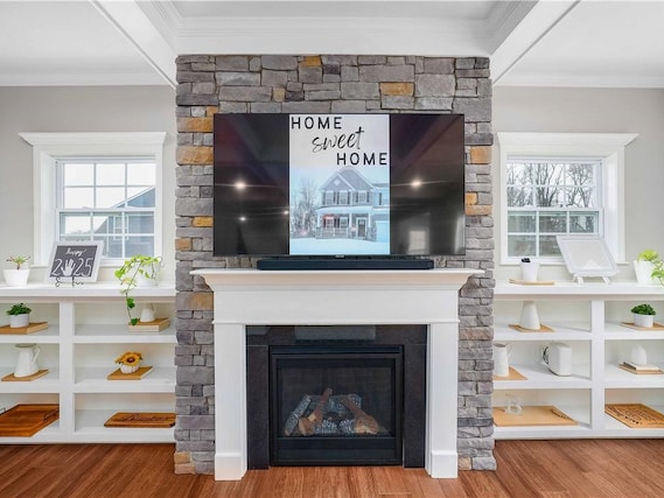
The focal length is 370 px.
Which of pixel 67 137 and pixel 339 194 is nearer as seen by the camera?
pixel 339 194

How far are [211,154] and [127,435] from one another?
191 centimetres

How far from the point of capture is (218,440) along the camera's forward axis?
2.08 metres

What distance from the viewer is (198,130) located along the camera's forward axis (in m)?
2.15

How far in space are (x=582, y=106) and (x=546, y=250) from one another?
1.12 meters

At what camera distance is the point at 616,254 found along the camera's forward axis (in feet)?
9.61

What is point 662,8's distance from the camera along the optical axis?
2.09 m

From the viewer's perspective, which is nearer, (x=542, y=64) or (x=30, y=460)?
(x=30, y=460)

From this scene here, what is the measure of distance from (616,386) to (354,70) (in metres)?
2.66

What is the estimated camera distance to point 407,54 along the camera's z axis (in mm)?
2150

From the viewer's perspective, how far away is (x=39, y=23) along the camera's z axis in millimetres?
2181

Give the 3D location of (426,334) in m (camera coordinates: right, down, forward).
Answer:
(0.54, 0.49, 2.14)

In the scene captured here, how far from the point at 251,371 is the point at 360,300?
0.74 meters

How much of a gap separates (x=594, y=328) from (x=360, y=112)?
208 cm

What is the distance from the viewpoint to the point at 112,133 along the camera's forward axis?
276cm

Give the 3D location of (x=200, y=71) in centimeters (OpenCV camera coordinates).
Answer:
(-76, -102, 214)

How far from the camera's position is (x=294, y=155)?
2.11 metres

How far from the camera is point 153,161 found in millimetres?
2921

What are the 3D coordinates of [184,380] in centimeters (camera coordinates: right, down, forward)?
(-85, 76, 214)

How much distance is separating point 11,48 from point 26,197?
3.39ft

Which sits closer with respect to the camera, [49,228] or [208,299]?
[208,299]
